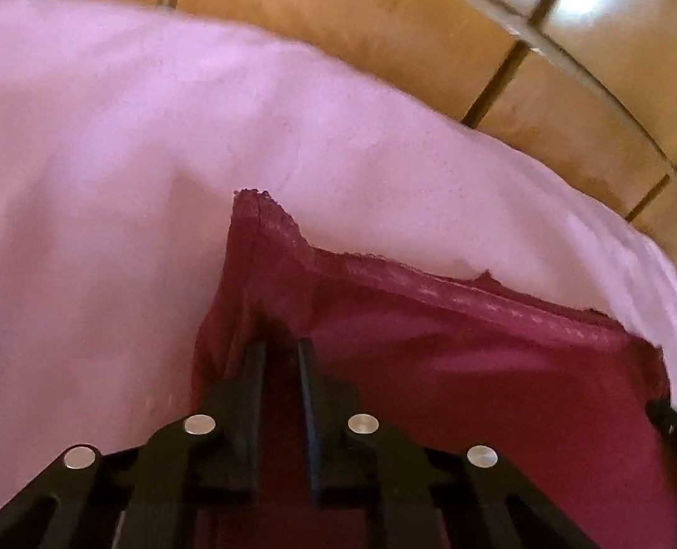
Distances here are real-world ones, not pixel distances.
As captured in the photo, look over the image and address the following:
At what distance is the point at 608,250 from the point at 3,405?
51.9 cm

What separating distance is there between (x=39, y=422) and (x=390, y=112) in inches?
12.71

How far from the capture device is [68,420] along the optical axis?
9.5 centimetres

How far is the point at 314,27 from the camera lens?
353mm

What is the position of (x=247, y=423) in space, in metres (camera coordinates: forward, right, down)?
(0.079, -0.019, 0.033)

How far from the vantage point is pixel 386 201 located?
23.1 centimetres

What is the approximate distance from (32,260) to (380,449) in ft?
0.461

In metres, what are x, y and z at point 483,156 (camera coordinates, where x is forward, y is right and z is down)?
(0.342, 0.143, -0.110)

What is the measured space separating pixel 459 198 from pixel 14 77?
1.066 feet

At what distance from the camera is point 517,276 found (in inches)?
9.83

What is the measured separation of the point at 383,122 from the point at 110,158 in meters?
0.210

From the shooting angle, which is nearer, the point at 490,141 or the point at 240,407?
the point at 240,407

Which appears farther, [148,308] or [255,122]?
[255,122]

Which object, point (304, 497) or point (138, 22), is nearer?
point (304, 497)

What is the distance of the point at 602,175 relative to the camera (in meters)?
0.486

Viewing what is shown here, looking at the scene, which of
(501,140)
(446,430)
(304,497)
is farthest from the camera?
(501,140)

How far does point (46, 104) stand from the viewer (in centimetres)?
16.1

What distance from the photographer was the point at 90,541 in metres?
0.045

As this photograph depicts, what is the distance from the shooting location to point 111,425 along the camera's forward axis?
0.102 metres

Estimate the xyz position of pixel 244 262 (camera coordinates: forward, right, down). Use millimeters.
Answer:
(133, -33, -4)

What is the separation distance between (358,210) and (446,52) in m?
0.290

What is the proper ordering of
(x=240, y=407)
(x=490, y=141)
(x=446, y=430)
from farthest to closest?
(x=490, y=141) → (x=446, y=430) → (x=240, y=407)

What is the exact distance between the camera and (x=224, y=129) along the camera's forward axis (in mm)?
208
